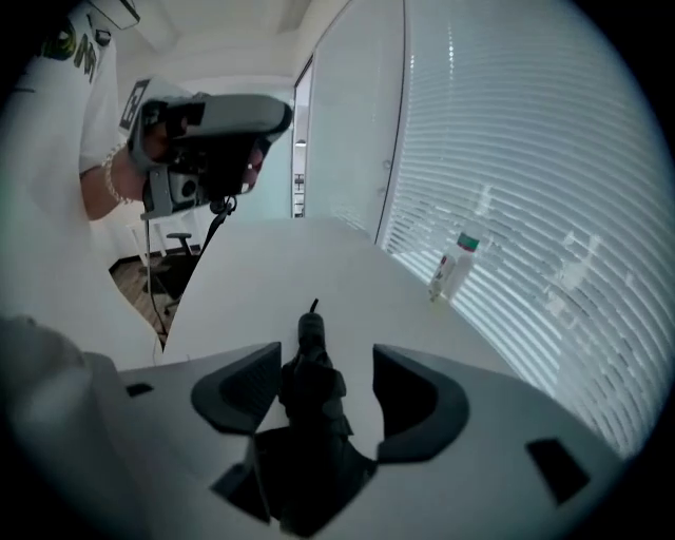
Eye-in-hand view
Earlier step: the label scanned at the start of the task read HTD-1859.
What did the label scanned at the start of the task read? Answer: The label read HTD-1859.
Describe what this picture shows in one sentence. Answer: A gripper's dark fingers point along a white table with a clear bottle beside a wall with blinds, while a person on the left holds up a grey and black device.
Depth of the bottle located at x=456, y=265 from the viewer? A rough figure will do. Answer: 27 centimeters
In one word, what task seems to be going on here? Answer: Demonstration
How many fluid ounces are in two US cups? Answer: 16 fluid ounces
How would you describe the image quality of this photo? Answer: It is a slightly soft fisheye view with dark corners and pale, cool lighting.
